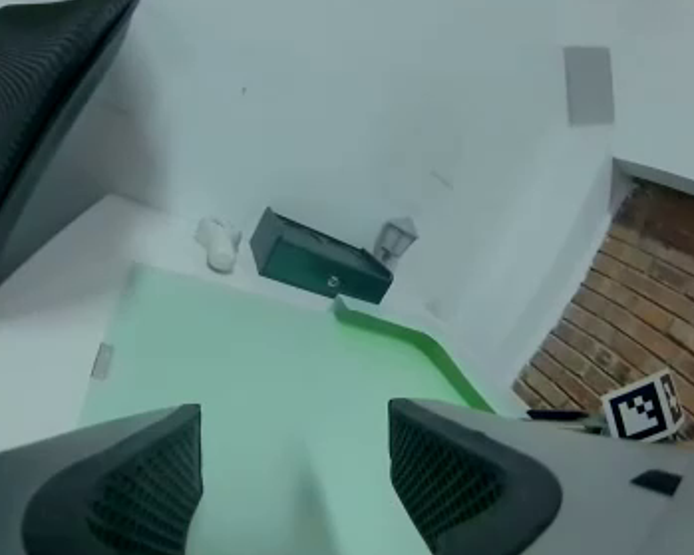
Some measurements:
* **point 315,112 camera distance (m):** 0.493
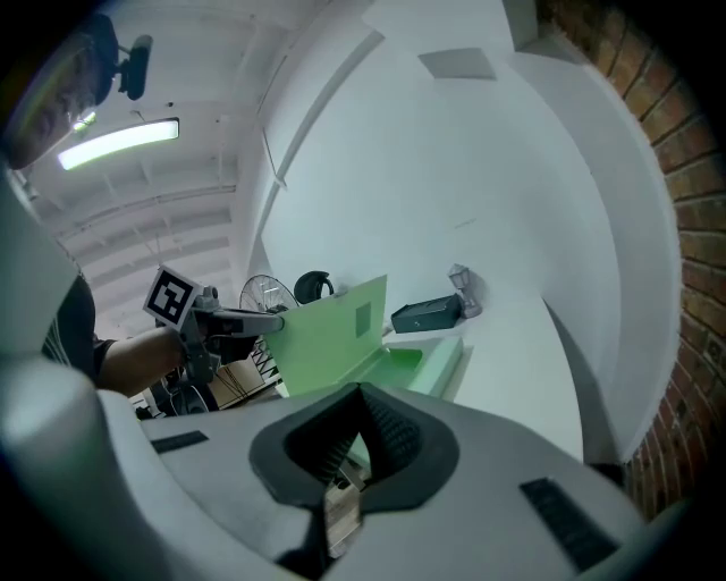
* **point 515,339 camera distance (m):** 0.295
